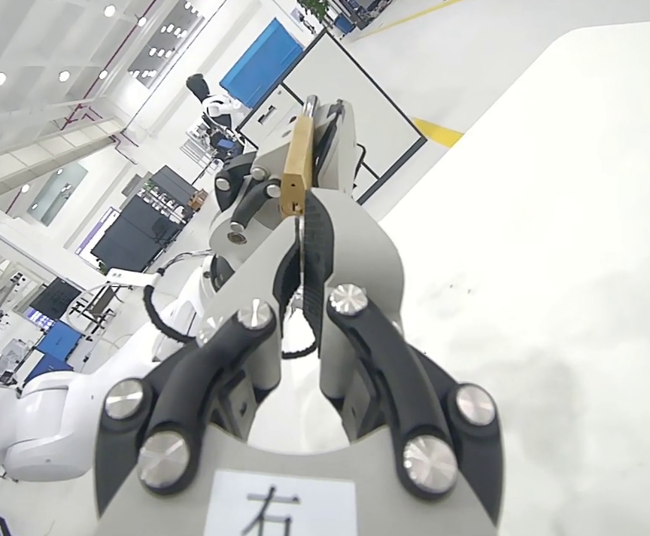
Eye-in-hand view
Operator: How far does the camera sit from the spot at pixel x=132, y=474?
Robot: Around 2.7 in
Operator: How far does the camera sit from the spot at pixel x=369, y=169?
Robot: Around 89.1 in
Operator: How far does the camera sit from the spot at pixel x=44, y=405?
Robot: Around 16.4 in
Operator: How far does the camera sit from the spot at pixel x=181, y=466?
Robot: Around 2.7 in
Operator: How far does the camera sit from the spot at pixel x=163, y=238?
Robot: Around 220.3 in
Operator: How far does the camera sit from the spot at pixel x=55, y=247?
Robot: Around 233.7 in
